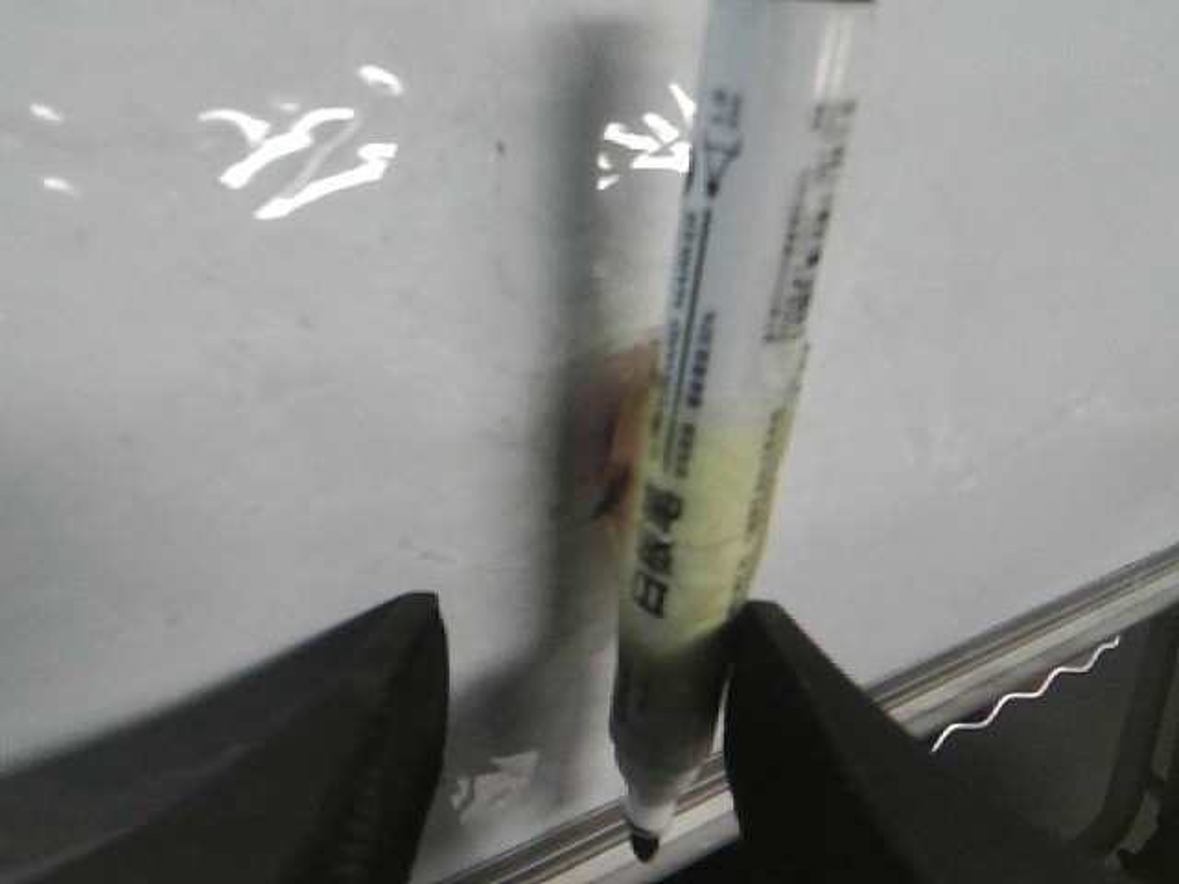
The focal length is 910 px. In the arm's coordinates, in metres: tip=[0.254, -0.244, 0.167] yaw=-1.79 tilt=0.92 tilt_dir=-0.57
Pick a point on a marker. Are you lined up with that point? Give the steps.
Marker: pixel (780, 69)
Spot straight below the gripper: (587, 663)
Error right in the picture ~ -0.015 m (measured in the arm's xy plane; from this camera angle, the point appears right of the landing spot)
Error up in the picture ~ 0.036 m
Picture right, in the arm's axes = (cos(yaw), sin(yaw)) = (cos(-1.79), sin(-1.79)) = (-0.217, -0.976)
Picture up, in the arm's axes = (-sin(yaw), cos(yaw)) = (0.976, -0.217)
Move = error right * picture right + error up * picture up = -0.015 * (-0.217, -0.976) + 0.036 * (0.976, -0.217) = (0.038, 0.007) m
New position = tip + move = (0.254, -0.244) + (0.038, 0.007) = (0.292, -0.237) m
Distance to move = sqrt(0.038**2 + 0.007**2) = 0.039 m
Lined up (within 0.02 m)? 0.039 >= 0.02, so no
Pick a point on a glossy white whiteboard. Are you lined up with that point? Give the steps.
Glossy white whiteboard: pixel (328, 256)
Spot straight below the gripper: (587, 663)
Error right in the picture ~ -0.044 m
Error up in the picture ~ 0.029 m
Picture right, in the arm's axes = (cos(yaw), sin(yaw)) = (cos(-1.79), sin(-1.79)) = (-0.217, -0.976)
Picture up, in the arm's axes = (-sin(yaw), cos(yaw)) = (0.976, -0.217)
Move = error right * picture right + error up * picture up = -0.044 * (-0.217, -0.976) + 0.029 * (0.976, -0.217) = (0.038, 0.037) m
New position = tip + move = (0.254, -0.244) + (0.038, 0.037) = (0.292, -0.207) m
Distance to move = sqrt(0.038**2 + 0.037**2) = 0.053 m
Lined up (within 0.02 m)? 0.053 >= 0.02, so no
